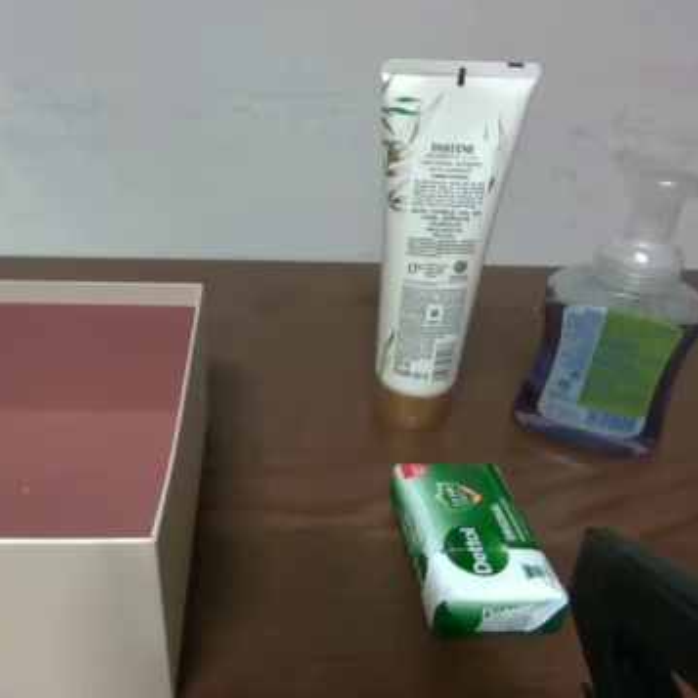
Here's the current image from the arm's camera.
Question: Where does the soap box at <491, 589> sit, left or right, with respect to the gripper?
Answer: right

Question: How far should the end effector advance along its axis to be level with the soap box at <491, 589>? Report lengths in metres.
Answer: about 0.125 m

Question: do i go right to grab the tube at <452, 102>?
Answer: yes

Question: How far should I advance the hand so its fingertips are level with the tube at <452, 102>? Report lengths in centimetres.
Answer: about 26.6 cm

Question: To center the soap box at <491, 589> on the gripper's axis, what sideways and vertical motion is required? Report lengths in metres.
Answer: right by 0.096 m and down by 0.131 m

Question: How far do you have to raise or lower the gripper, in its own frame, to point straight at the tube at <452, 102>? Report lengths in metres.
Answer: up by 0.049 m

